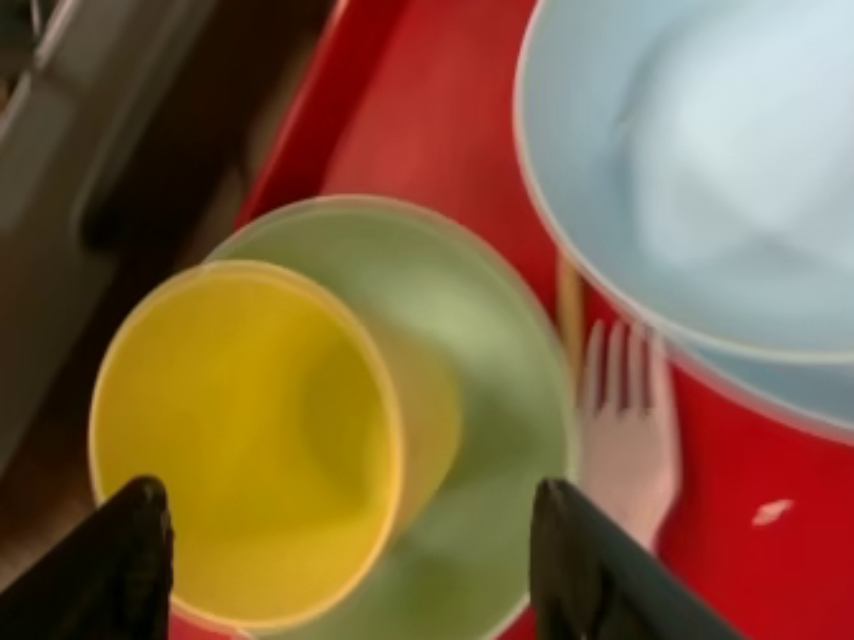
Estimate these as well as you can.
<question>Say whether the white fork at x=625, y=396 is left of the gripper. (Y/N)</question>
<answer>N</answer>
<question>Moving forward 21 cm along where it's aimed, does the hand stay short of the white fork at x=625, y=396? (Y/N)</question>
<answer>N</answer>
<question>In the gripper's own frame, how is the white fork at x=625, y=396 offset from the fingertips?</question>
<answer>right: 7.3 cm, down: 6.6 cm and forward: 10.9 cm</answer>
